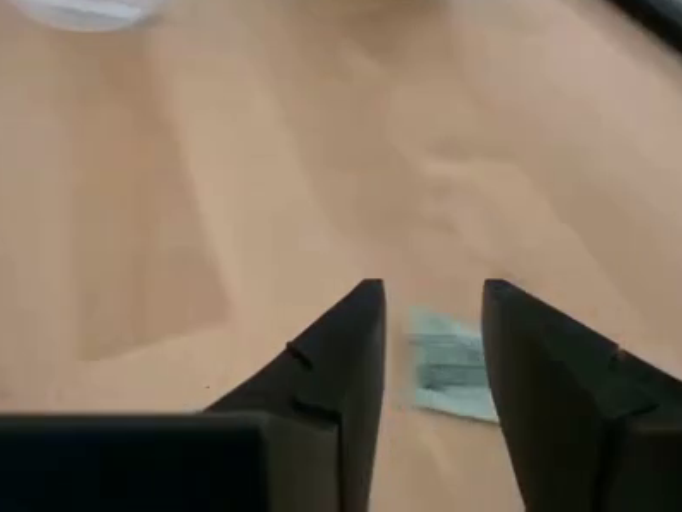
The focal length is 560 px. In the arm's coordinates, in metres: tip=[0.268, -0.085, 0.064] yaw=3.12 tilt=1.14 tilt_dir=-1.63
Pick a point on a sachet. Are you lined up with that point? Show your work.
Sachet: pixel (447, 366)
Going straight down, the gripper lands at: (392, 453)
Error right in the picture ≈ 0.019 m
Error up in the picture ≈ 0.029 m
Picture right, in the arm's axes = (cos(yaw), sin(yaw)) = (cos(3.12), sin(3.12)) = (-1.000, 0.022)
Picture up, in the arm's axes = (-sin(yaw), cos(yaw)) = (-0.022, -1.000)
Move = error right × picture right + error up × picture up = 0.019 × (-1.000, 0.022) + 0.029 × (-0.022, -1.000) = (-0.020, -0.029) m
Target = tip + move = (0.268, -0.085) + (-0.020, -0.029) = (0.248, -0.114) m
Length of the move = √((-0.020)² + (-0.029)²) = 0.035 m
Lined up (within 0.02 m)? 0.035 ≥ 0.02, so no
